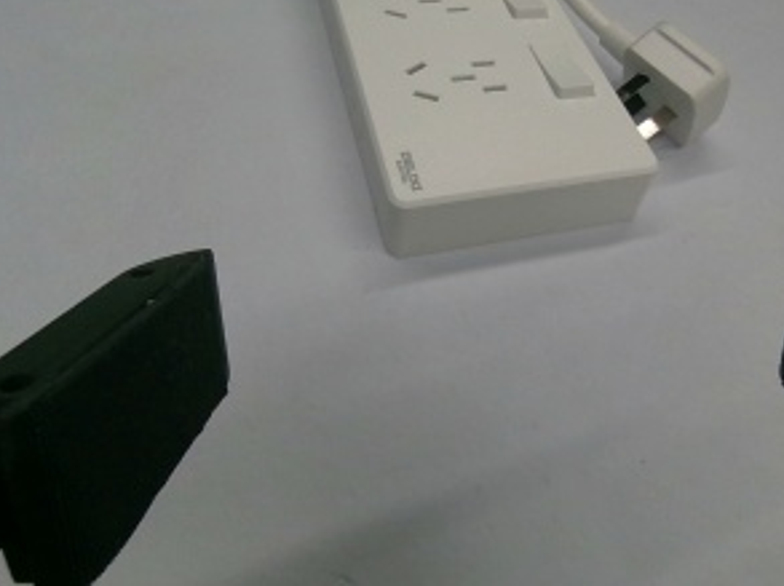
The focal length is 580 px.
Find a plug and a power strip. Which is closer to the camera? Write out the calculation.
Plug: at (672, 92), depth: about 19.9 cm
Power strip: at (507, 153), depth: about 17.5 cm
Depths: 17.5 < 19.9
Answer: power strip
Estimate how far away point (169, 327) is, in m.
0.076
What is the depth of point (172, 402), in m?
0.077
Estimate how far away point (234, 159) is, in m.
0.191
